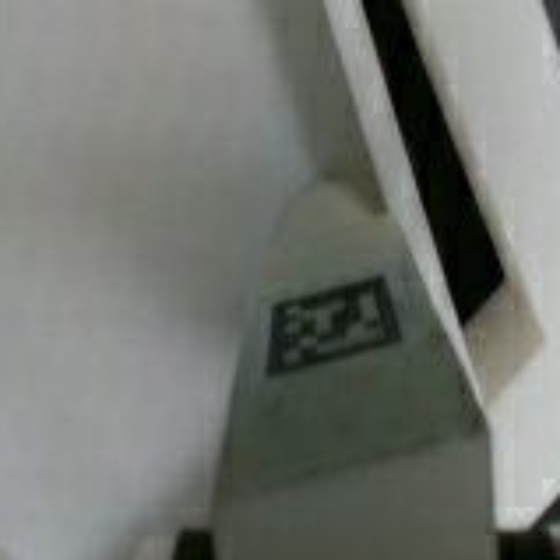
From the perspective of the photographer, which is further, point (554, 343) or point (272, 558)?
point (554, 343)

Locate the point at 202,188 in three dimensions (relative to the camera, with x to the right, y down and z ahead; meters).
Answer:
(-0.017, -0.011, 0.125)

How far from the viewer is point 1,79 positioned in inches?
5.37

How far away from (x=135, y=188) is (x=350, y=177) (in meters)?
0.048

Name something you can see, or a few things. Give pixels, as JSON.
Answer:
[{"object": "leg", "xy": [353, 417]}]

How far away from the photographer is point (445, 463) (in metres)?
0.060

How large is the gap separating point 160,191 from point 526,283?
3.18 inches

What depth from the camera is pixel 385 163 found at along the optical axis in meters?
0.120

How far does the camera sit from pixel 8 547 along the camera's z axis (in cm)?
14.3

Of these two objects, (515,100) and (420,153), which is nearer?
(515,100)

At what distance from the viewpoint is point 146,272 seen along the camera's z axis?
129 mm

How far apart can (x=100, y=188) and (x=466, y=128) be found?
80mm

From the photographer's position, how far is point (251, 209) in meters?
0.124

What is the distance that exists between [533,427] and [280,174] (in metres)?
0.065

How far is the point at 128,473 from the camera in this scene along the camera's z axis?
0.137 metres

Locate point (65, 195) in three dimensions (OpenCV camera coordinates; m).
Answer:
(-0.048, -0.011, 0.128)

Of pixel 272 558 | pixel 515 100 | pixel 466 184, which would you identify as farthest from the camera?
pixel 466 184

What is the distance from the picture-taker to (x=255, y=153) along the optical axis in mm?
123
